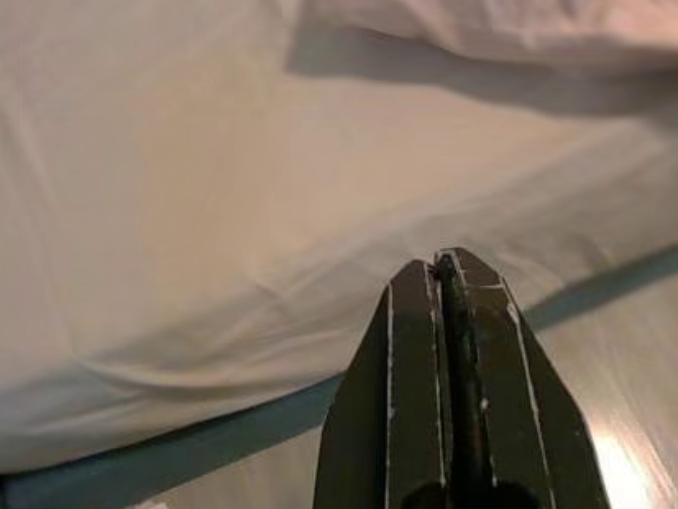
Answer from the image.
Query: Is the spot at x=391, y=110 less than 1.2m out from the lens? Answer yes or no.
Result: Yes.
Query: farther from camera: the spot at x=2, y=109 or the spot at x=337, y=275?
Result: The spot at x=2, y=109.
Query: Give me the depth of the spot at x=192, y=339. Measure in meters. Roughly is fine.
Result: 0.51m.
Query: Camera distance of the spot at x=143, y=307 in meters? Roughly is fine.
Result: 0.50m.
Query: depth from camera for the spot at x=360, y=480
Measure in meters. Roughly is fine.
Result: 0.07m.
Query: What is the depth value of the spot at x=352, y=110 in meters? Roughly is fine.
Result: 0.54m.
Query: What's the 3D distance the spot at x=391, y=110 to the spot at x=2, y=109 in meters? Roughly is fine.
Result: 0.34m.
